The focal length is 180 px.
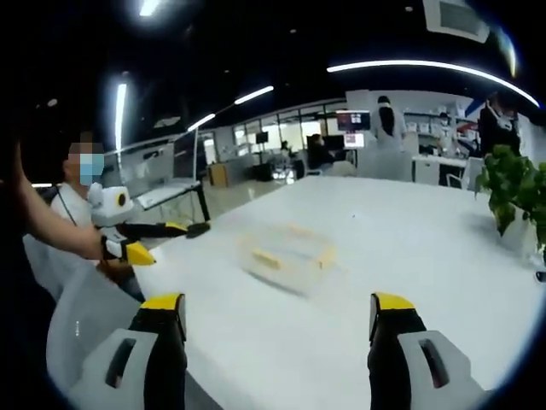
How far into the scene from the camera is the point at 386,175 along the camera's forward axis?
1.814 meters

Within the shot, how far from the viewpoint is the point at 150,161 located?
14.126 ft

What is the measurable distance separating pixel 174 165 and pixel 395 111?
102.72 inches

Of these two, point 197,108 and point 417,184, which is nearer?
point 417,184

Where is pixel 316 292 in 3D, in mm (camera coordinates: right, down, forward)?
(72, 149, 302)

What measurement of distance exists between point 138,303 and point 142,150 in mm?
5684

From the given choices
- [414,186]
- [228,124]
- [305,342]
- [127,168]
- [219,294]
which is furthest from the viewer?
[228,124]

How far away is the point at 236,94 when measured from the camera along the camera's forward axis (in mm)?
4298

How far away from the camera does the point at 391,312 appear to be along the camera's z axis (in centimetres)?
7.1

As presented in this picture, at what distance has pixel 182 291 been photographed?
0.329m

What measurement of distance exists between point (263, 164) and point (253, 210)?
15.090 feet

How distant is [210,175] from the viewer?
5204 millimetres

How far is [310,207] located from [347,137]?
2977 millimetres

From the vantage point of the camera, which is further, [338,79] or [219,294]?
[338,79]

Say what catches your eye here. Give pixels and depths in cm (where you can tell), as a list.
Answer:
- plant (511,191)
- container (288,253): 43.4 cm

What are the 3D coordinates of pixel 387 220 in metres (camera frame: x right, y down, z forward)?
(0.356, 0.031, 0.502)

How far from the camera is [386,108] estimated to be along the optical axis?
1845 millimetres

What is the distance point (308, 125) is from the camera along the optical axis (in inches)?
201.45
